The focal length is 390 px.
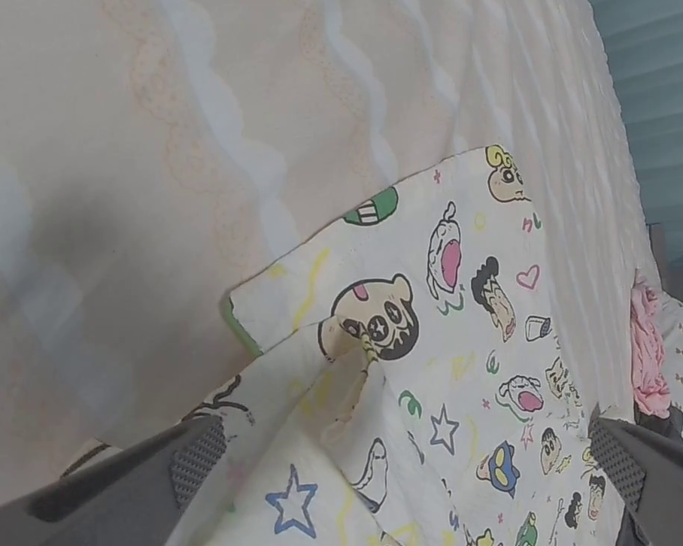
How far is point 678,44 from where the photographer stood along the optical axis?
33.29 inches

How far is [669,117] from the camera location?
3.368 ft

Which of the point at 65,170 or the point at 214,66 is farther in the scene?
the point at 214,66

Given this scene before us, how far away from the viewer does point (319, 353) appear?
0.472ft

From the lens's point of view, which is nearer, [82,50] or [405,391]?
[82,50]

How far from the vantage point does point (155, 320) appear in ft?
0.371

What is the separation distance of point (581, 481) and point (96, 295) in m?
0.512

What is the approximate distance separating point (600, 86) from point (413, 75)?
0.793 metres

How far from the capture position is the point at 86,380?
99 mm

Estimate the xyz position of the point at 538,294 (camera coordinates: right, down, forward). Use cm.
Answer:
(15.6, 1.9, 28.7)

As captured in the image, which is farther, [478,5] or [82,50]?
[478,5]

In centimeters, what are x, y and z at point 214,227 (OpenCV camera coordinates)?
(-4.2, -1.4, 12.8)

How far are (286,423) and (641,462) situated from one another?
4.00 inches

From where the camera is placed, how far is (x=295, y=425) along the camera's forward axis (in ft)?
0.420

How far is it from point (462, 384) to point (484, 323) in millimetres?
42

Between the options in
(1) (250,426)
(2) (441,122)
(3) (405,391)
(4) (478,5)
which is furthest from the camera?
(4) (478,5)

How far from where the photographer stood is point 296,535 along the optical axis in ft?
0.397

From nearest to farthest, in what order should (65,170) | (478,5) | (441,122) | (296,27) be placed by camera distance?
(65,170)
(296,27)
(441,122)
(478,5)

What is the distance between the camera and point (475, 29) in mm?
264

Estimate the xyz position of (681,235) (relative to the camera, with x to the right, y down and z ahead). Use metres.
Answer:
(1.528, -0.142, 1.350)

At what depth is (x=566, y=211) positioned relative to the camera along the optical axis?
15.66 inches

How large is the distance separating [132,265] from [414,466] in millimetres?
135

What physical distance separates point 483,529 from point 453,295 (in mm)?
156
